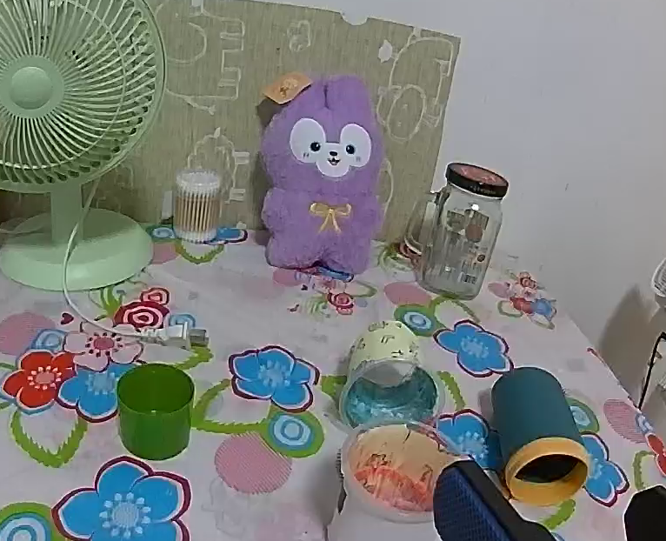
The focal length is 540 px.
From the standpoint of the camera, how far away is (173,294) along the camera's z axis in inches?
20.26

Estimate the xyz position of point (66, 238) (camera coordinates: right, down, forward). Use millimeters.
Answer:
(-279, -37, 515)

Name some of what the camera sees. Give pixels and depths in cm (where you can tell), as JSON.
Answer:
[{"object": "green cup", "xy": [154, 411]}, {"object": "mint-green desk fan", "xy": [39, 79], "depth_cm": 34.6}, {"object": "purple plush rabbit", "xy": [322, 175], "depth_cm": 57.1}, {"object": "lidded glass jar", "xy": [465, 236]}]

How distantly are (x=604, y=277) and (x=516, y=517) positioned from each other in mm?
895

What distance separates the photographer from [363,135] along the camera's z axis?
1.948 feet

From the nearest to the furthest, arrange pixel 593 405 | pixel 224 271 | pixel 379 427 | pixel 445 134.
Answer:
pixel 379 427 → pixel 593 405 → pixel 224 271 → pixel 445 134

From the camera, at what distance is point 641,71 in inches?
27.54

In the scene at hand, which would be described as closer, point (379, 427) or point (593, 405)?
point (379, 427)

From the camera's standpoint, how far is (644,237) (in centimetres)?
84.4

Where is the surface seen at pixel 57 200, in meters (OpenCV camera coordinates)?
(-0.283, -0.077, 0.501)

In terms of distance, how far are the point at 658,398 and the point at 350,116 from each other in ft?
2.303

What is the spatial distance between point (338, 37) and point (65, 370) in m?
0.473

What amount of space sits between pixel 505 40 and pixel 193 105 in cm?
41.5

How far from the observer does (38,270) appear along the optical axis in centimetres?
47.7

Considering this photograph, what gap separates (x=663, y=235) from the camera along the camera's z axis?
0.855m

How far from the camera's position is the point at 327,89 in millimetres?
598

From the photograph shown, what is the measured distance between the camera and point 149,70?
1.320 ft

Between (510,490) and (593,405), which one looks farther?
(593,405)
